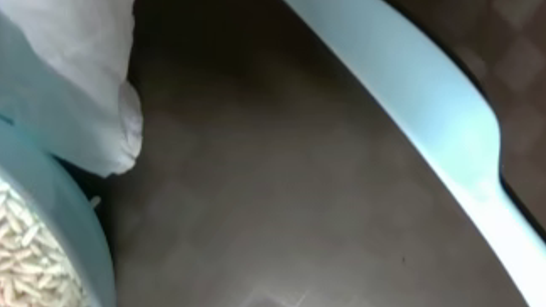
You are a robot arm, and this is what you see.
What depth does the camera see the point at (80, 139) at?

13.0 cm.

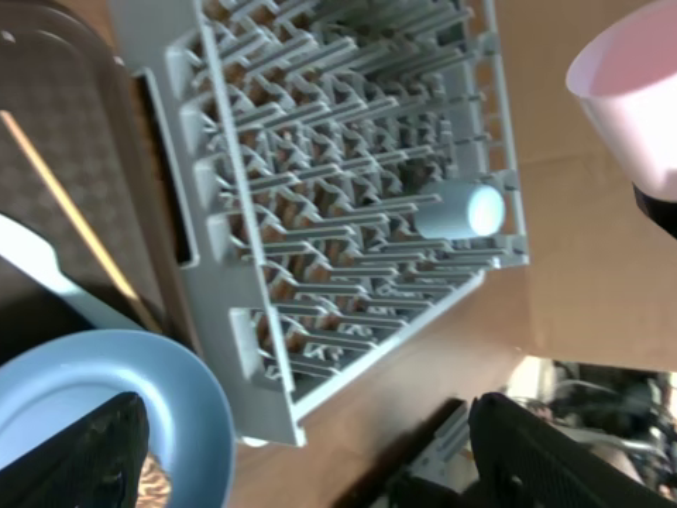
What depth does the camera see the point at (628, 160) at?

24.3 cm.

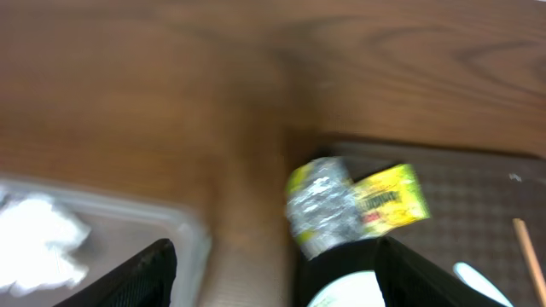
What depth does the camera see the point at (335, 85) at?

31.2 cm.

